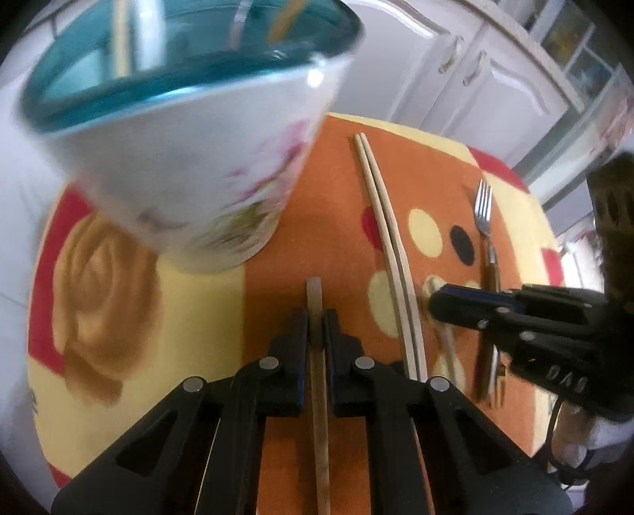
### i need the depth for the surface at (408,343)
0.134 meters

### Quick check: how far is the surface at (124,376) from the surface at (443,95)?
0.689 meters

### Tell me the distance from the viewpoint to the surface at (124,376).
0.095 meters

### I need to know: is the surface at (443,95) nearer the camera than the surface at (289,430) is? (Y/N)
N

